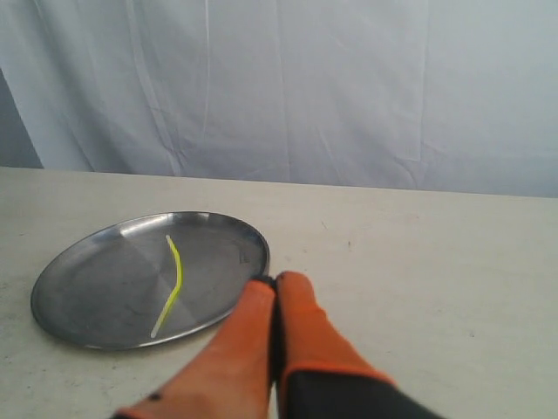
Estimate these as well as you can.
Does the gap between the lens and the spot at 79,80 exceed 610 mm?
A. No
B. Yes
B
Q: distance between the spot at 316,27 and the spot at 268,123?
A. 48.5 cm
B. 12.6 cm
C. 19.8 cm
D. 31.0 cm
C
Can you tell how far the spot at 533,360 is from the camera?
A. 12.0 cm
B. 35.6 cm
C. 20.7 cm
B
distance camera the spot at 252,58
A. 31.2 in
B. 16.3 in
A
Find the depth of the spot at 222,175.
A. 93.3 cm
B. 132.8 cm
A
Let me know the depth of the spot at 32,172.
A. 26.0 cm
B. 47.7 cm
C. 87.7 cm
C
